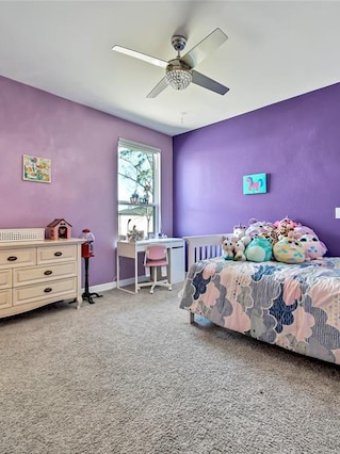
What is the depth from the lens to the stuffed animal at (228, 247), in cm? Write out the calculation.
Opposite edges: (227, 236), (229, 260)
Real size across the line of sight ≈ 22.9 cm
Apparent size = √((229 − 227)² + (260 − 236)²) = 24 px
Focal length ≈ 260 px
Distance from the camera = focal length × real size ÷ apparent size = 260 × 22.9 ÷ 24 = 248.1 cm
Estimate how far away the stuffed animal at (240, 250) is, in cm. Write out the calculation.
Opposite edges: (239, 239), (240, 261)
Real size across the line of sight ≈ 20.6 cm
Apparent size = √((240 − 239)² + (261 − 239)²) = 22 px
Distance from the camera = focal length × real size ÷ apparent size = 260 × 20.6 ÷ 22 = 243.5 cm
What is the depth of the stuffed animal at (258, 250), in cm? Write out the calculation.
Opposite edges: (245, 249), (272, 249)
Real size across the line of sight ≈ 26.1 cm
Apparent size = 272 − 245 = 27 px
Distance from the camera = focal length × real size ÷ apparent size = 260 × 26.1 ÷ 27 = 251.3 cm
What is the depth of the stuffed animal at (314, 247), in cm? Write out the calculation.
Opposite edges: (301, 247), (326, 247)
Real size across the line of sight ≈ 26.3 cm
Apparent size = 326 − 301 = 25 px
Distance from the camera = focal length × real size ÷ apparent size = 260 × 26.3 ÷ 25 = 273.5 cm
